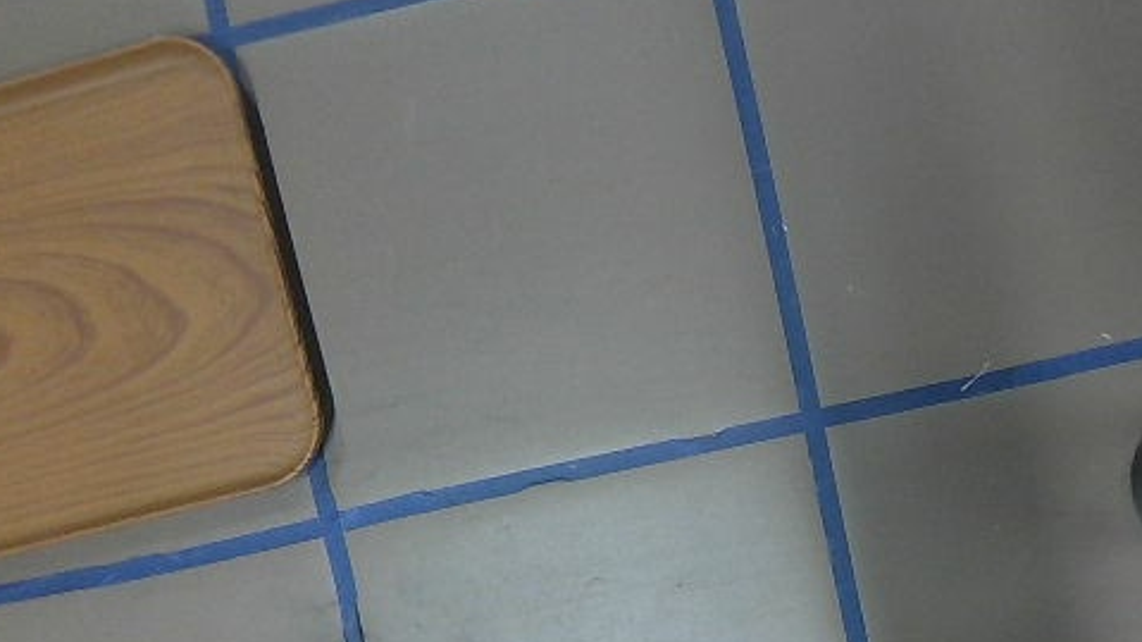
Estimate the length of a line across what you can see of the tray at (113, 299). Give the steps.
Actual span ≈ 21.9 cm
Edges: (48, 72), (159, 512)
Apparent span = √((159 − 48)² + (512 − 72)²) = 454 px
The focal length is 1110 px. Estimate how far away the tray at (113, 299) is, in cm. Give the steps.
Depth = focal length × actual span / apparent span = 1110 × 21.9 / 454 = 53.5 cm
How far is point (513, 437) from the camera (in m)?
0.54
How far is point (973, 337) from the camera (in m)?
0.53
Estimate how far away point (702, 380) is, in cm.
53.2
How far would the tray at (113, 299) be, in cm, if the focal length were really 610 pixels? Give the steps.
Depth = focal length × actual span / apparent span = 610 × 21.9 / 454 = 29.4 cm
